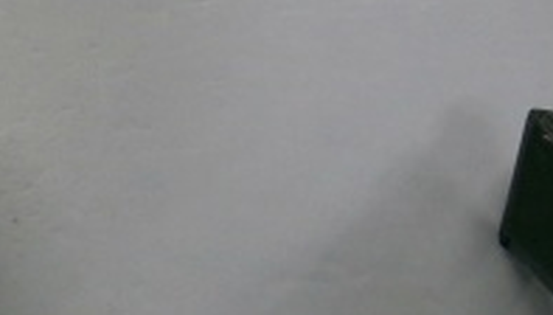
Tell me if pixel [152, 220] is beyond 7 in from the camera. Reply YES or NO.
=> NO
i need the depth for pixel [540, 113]
[inches]
=> Around 3.4 in
Give the depth of pixel [110, 71] relative to the camera. [inches]
=> Around 4.2 in
Depth reading at pixel [312, 248], in inches?
=> Around 3.9 in
How far apart, point to point, are pixel [540, 113] and pixel [110, 71], in inches?
=> Around 2.7 in
